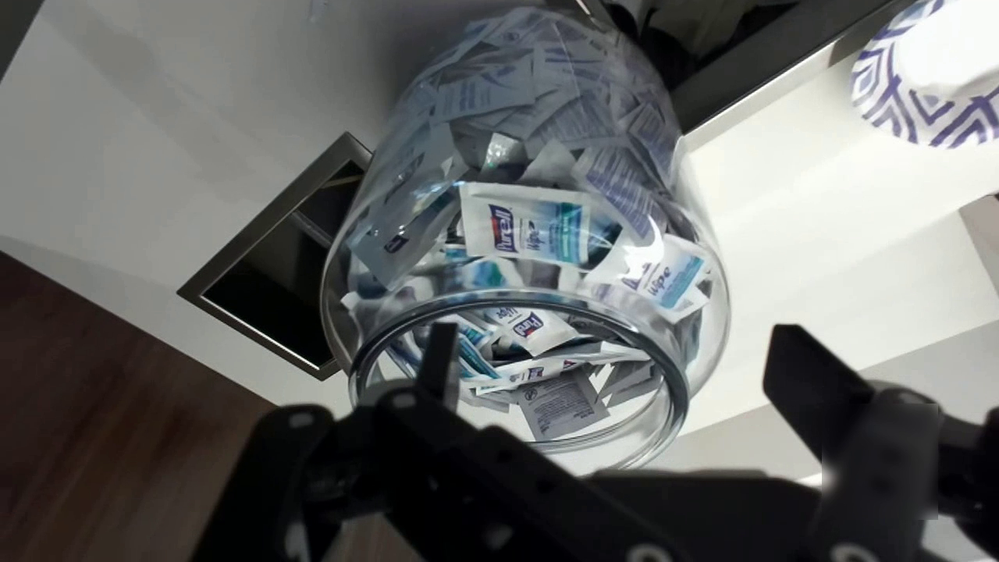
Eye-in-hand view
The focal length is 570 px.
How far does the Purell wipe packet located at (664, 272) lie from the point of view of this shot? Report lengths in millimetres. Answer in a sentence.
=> In this image, the depth of the Purell wipe packet located at (664, 272) is roughly 258 millimetres.
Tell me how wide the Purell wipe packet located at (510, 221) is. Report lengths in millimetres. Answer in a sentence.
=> Edge to edge, the Purell wipe packet located at (510, 221) spans 32 millimetres.
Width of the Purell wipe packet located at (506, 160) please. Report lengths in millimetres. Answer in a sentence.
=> The width across the Purell wipe packet located at (506, 160) works out to 19 millimetres.
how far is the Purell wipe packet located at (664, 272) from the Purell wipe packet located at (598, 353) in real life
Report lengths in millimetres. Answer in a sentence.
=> The segment joining the Purell wipe packet located at (598, 353) and the Purell wipe packet located at (664, 272) has a length of 77 millimetres.
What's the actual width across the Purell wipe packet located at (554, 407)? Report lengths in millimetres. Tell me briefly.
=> The Purell wipe packet located at (554, 407) measures 50 millimetres across.
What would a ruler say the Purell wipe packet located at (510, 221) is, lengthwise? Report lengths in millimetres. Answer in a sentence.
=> In real life, the Purell wipe packet located at (510, 221) is about 60 millimetres long.
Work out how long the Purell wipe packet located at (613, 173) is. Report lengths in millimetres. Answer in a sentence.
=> Taking its longest dimension, the Purell wipe packet located at (613, 173) measures about 46 millimetres.
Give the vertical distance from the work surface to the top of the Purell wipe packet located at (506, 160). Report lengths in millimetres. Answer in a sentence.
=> Measured up from the work surface, the highest point of the Purell wipe packet located at (506, 160) is at 192 millimetres.
